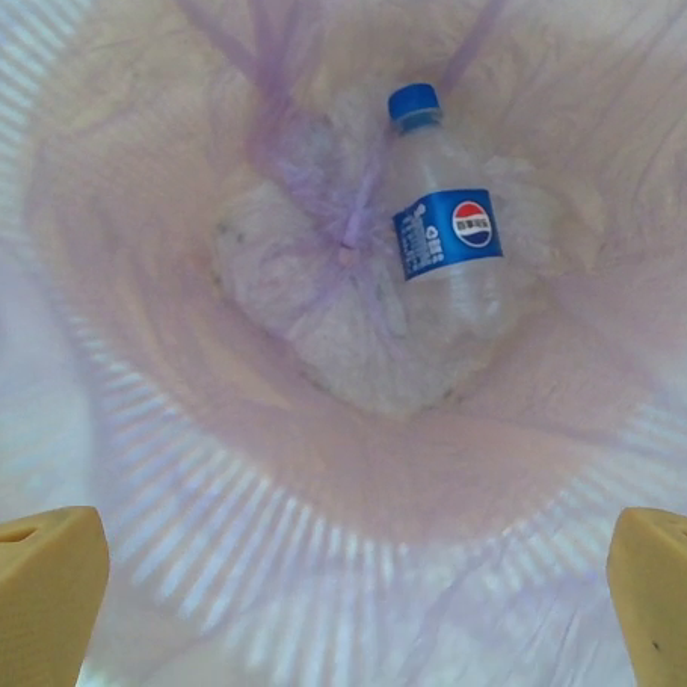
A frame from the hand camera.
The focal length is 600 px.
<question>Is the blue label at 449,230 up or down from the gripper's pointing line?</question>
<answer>down</answer>
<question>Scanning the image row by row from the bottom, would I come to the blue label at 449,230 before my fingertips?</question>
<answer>no</answer>
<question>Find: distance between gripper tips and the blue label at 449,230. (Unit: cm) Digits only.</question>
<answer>26.3</answer>
